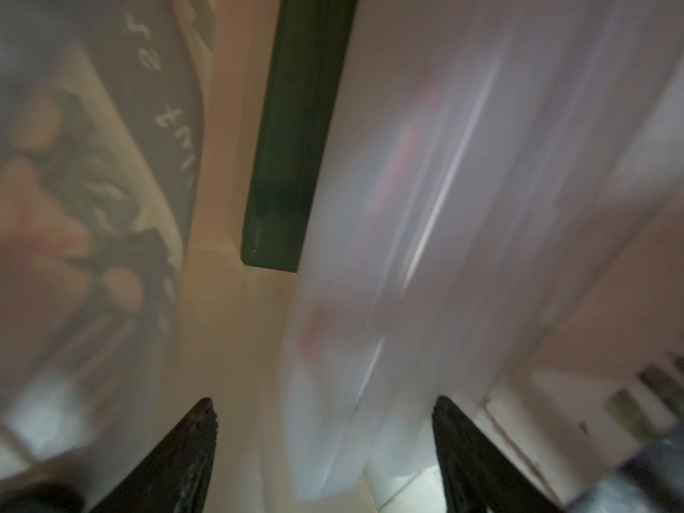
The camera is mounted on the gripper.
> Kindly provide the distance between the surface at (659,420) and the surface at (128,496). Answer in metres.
Roughly 0.136 metres.
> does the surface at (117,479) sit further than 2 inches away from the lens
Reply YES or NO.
YES
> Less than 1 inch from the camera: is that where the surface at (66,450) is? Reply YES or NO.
NO
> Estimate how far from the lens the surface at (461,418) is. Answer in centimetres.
Depth: 8.5 centimetres.
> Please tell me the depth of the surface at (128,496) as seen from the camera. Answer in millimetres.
Roughly 59 millimetres from the viewpoint.
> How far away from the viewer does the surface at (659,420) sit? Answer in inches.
The camera is 3.4 inches from the surface at (659,420).
